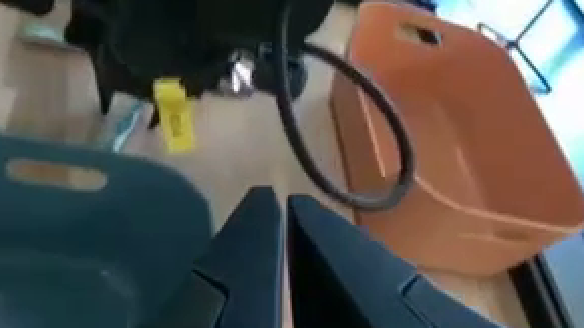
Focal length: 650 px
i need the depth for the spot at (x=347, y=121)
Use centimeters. About 49.2 cm
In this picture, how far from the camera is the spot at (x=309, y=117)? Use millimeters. About 511 mm
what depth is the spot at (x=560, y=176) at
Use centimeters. About 47.0 cm
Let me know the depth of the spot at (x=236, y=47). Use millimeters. About 285 mm
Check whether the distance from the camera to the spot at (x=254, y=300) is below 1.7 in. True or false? False
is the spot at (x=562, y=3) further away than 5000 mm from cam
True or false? False
